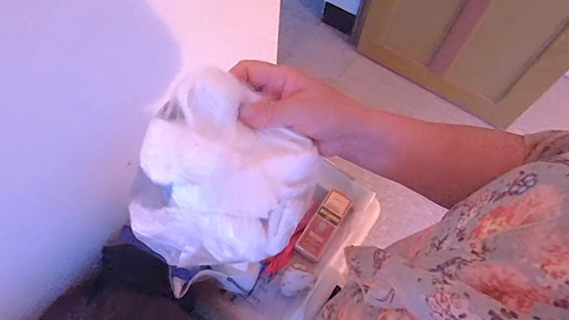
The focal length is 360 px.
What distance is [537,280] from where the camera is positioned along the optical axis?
16.7 cm

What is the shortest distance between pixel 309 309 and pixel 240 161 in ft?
2.132

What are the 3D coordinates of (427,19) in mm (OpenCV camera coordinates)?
(629, -618, 1600)

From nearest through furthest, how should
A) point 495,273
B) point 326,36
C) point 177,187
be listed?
point 495,273 < point 177,187 < point 326,36

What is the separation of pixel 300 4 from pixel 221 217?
167.6 cm

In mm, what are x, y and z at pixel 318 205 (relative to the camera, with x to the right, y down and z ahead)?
(90, 120, 955)

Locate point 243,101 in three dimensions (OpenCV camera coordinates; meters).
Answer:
(-0.033, -0.046, 0.289)

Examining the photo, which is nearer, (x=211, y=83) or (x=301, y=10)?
(x=211, y=83)

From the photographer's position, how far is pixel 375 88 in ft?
5.572

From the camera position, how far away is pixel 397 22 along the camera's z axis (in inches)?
64.87

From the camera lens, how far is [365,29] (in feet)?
5.640

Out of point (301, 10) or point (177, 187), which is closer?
point (177, 187)

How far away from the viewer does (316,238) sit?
0.921 metres

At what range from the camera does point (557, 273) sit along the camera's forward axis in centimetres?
16.2

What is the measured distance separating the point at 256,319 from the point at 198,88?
2.367ft

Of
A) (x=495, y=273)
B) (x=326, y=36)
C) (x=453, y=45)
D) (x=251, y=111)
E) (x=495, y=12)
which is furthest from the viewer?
(x=326, y=36)

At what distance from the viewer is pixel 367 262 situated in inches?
11.26

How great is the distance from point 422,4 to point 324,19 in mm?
443

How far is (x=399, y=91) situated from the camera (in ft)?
5.563

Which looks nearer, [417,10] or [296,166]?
[296,166]

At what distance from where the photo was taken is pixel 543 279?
16.5 centimetres

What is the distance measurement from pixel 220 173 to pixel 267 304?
2.277ft

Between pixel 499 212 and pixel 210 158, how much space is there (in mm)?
192
